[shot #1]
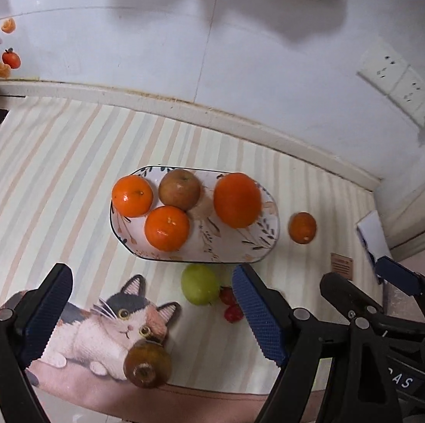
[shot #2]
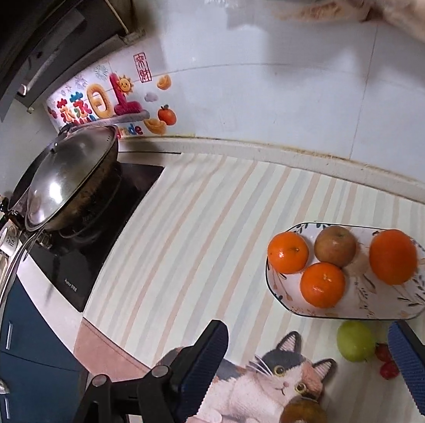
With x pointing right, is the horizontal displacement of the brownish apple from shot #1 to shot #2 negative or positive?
positive
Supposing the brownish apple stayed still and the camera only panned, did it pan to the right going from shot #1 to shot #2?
no
